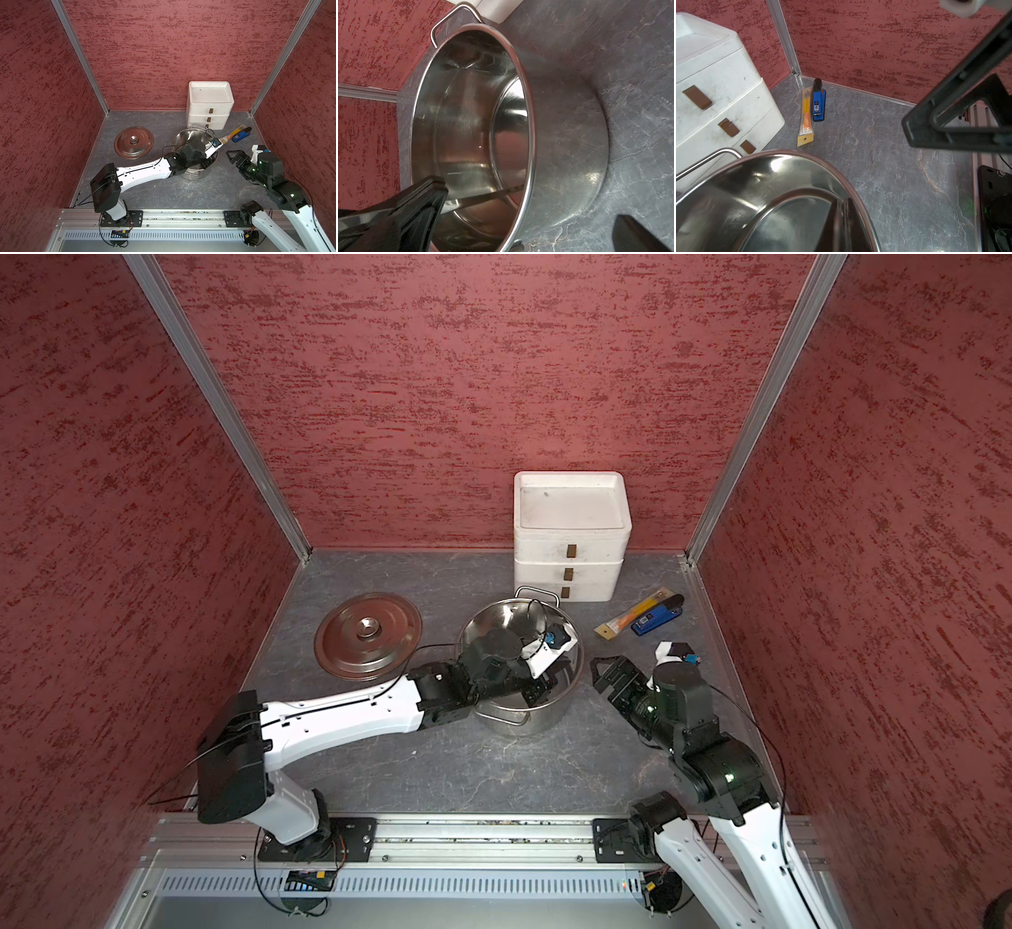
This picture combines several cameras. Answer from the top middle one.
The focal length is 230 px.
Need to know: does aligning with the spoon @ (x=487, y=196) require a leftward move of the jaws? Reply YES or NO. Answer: YES
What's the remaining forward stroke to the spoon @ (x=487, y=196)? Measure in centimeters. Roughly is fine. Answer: around 23 centimeters
